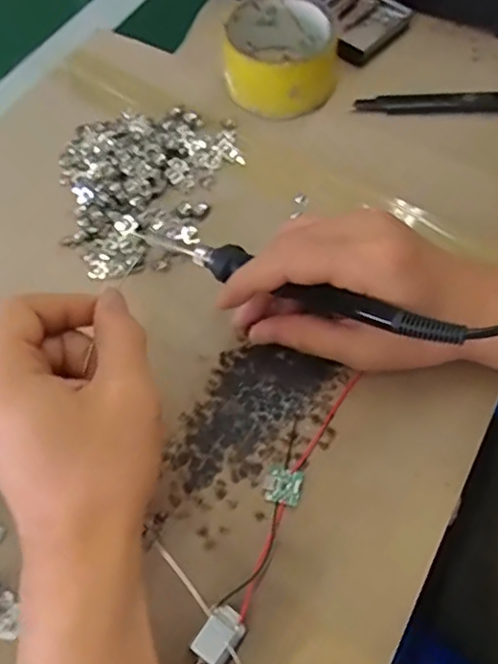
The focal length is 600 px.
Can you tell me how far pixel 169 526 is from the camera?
31.6 cm

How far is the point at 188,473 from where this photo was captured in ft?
1.07

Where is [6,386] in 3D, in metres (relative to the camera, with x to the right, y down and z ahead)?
(-0.097, 0.022, 0.244)

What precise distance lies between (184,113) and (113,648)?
1.186ft

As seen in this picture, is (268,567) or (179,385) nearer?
(268,567)

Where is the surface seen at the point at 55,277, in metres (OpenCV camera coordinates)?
(-0.126, -0.036, 0.393)

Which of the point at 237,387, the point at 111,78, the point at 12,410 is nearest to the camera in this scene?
the point at 12,410

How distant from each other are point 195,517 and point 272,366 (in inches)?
3.77

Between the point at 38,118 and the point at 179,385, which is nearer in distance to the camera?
the point at 179,385

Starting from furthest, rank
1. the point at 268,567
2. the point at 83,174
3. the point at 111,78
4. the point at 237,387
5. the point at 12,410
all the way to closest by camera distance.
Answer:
1. the point at 111,78
2. the point at 83,174
3. the point at 237,387
4. the point at 268,567
5. the point at 12,410

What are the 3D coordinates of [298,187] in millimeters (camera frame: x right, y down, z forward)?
(35, -102, 420)

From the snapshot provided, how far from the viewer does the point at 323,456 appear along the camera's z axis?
0.33 meters

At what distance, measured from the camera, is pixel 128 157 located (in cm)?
42.2

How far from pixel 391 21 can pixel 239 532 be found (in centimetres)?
42.4

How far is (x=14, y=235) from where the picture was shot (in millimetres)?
413

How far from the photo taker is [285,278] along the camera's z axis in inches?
12.03

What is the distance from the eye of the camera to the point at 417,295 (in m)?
0.30

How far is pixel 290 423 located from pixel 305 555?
2.74 inches

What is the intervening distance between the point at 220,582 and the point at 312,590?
0.151 feet

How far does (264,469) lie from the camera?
1.076 ft

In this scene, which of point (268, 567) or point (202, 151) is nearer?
point (268, 567)

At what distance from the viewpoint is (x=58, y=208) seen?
416 millimetres

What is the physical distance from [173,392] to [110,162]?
0.18 meters
